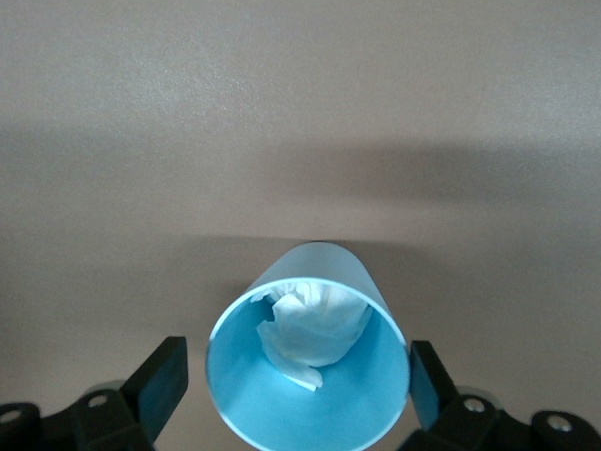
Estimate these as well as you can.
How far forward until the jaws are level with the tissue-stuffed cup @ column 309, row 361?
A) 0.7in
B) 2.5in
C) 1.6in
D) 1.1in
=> D
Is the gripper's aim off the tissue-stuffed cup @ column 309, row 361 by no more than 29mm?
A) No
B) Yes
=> B
